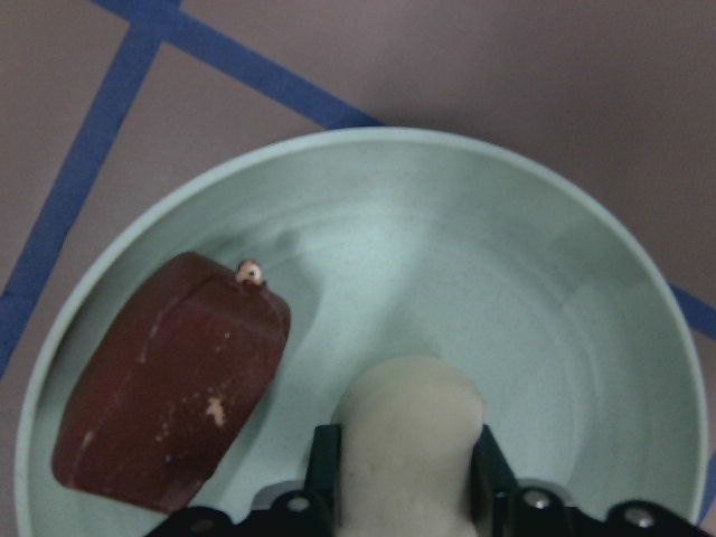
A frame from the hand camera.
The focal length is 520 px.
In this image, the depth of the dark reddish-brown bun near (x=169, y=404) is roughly 118mm.
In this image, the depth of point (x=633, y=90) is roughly 169mm.
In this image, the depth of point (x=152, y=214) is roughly 130mm.
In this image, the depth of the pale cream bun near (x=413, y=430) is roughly 136mm.
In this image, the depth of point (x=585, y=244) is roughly 153mm.
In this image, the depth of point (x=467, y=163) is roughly 143mm.
